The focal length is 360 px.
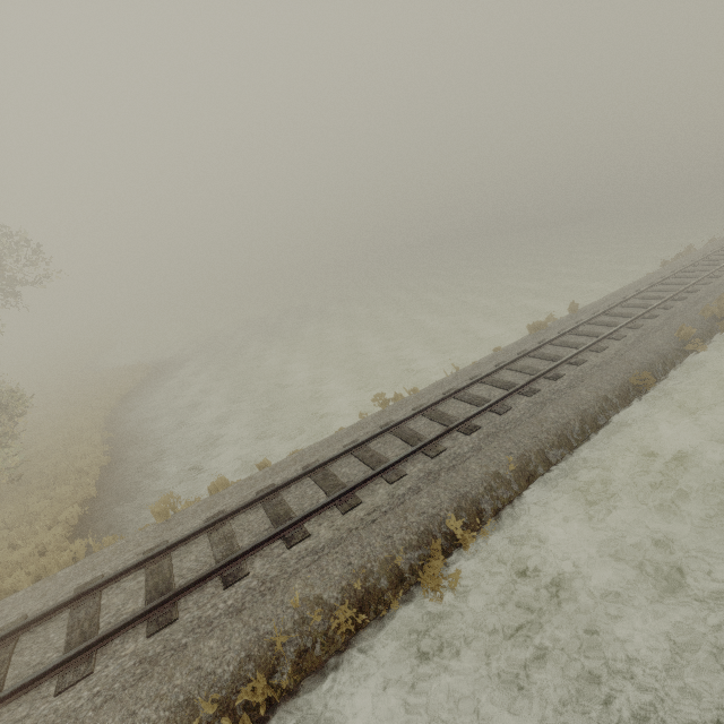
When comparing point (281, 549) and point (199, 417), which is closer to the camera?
point (281, 549)

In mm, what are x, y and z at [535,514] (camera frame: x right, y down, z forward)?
(4171, 3655, 8695)

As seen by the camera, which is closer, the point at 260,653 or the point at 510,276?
the point at 260,653

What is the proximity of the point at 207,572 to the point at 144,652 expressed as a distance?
4.84 feet

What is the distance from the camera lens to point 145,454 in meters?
15.3

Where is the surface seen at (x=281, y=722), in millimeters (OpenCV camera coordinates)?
(-1292, 5754, 5781)

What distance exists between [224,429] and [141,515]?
523 centimetres

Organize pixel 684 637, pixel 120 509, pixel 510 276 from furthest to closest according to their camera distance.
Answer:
pixel 510 276, pixel 120 509, pixel 684 637

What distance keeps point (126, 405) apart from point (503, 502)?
72.3 feet

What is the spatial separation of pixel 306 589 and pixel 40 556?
903cm

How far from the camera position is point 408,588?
721cm

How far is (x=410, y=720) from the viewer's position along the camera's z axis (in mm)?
5551

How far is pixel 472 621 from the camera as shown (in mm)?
6742

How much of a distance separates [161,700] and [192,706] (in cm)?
53

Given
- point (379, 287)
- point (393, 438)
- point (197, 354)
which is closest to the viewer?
point (393, 438)

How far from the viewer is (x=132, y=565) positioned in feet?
26.6

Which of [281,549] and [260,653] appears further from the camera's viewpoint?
[281,549]

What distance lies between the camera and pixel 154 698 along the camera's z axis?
19.0ft
